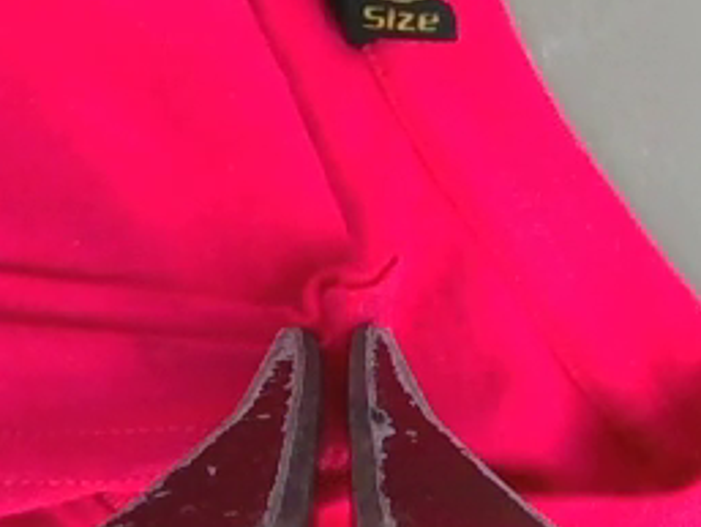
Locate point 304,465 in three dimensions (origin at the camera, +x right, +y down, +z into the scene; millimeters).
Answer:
(-4, 18, 98)

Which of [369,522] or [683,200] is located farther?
[683,200]

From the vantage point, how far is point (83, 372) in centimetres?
15.0

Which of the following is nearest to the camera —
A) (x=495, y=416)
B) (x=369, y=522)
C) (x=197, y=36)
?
(x=369, y=522)

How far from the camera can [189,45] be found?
14.2cm

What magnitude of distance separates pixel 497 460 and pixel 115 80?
3.12 inches

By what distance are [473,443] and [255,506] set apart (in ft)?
0.259

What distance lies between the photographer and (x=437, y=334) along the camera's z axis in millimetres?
159

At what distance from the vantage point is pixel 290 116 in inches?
5.77

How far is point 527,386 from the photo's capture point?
0.164 metres

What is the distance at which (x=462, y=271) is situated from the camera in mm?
159

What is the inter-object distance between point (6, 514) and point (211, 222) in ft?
0.165

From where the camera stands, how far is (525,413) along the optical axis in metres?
0.164

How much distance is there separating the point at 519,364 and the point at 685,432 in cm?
3.1

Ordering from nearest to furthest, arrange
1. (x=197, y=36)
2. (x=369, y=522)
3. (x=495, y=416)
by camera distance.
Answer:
(x=369, y=522) → (x=197, y=36) → (x=495, y=416)

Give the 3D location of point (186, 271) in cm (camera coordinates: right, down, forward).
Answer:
(-2.3, 0.1, 14.9)

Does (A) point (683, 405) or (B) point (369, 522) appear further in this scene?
(A) point (683, 405)

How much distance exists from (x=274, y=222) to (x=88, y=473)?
1.73 inches

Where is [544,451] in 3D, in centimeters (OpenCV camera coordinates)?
(3.0, 2.9, 16.6)

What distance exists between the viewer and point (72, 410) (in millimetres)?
151

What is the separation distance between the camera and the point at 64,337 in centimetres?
14.8

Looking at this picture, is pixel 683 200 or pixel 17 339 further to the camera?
pixel 683 200

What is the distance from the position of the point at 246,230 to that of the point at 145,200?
14 mm
